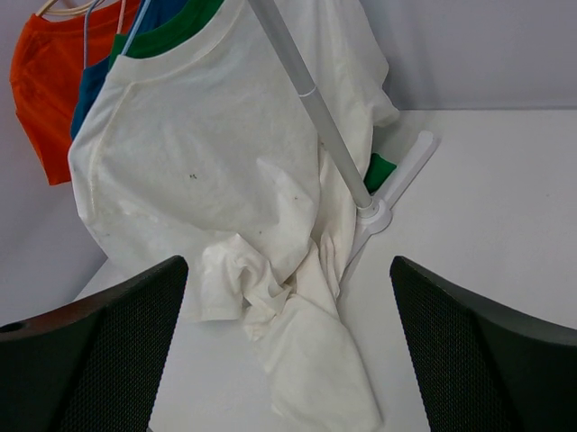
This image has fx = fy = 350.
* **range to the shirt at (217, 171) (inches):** 18
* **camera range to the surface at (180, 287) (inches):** 6
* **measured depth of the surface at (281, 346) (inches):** 20
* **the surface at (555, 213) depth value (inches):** 18
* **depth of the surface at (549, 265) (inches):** 16
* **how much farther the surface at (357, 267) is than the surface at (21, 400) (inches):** 18
